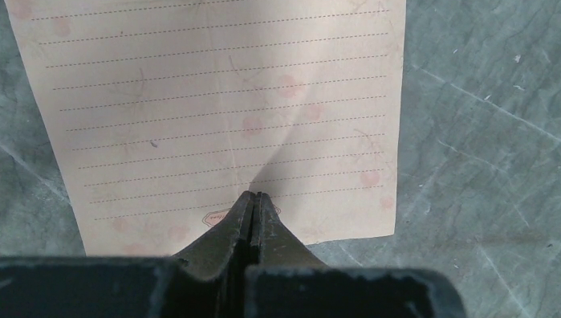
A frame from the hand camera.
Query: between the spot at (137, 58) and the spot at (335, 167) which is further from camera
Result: the spot at (335, 167)
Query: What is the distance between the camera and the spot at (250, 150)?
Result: ~14.5 cm
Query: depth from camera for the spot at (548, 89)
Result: ~14.8 cm
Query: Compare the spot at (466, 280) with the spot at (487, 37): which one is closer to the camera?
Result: the spot at (487, 37)
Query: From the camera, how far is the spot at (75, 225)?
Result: ~15.0 cm
